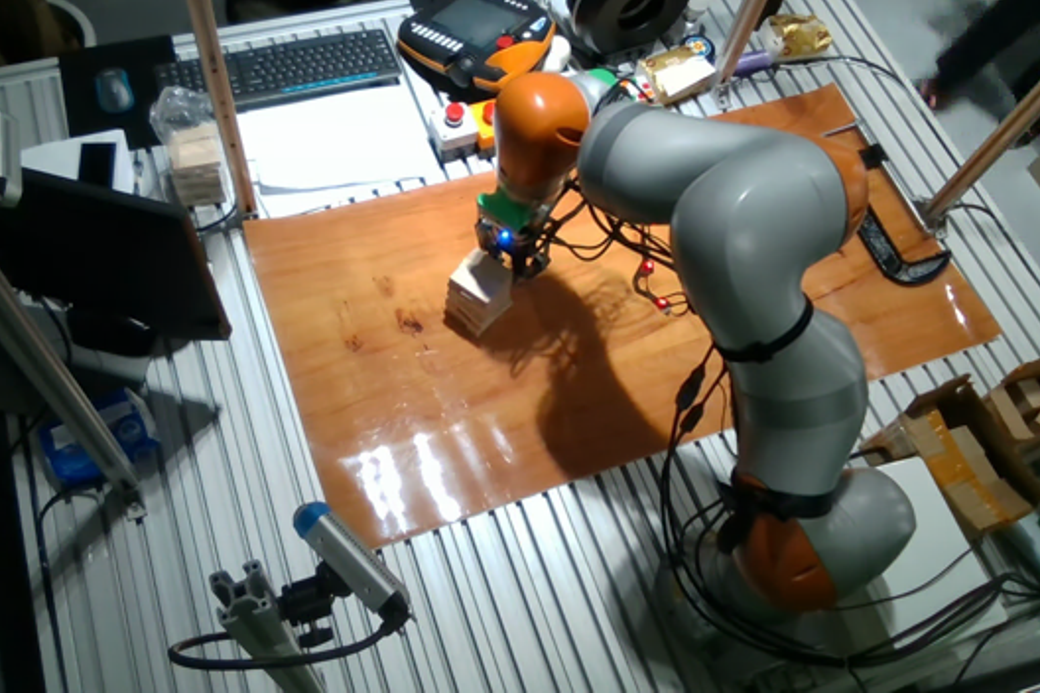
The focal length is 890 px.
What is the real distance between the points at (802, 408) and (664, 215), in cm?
26.1
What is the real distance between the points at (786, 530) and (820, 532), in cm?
3.5
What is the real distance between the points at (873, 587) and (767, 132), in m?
0.50
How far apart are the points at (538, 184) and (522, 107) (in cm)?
12.8
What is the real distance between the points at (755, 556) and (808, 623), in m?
0.10
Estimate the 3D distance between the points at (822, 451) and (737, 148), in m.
0.33
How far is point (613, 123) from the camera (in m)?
1.02
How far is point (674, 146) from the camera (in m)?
0.97
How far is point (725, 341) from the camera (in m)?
0.91
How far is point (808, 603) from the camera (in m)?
0.96
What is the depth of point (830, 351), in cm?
89.2
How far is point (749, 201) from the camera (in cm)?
83.0
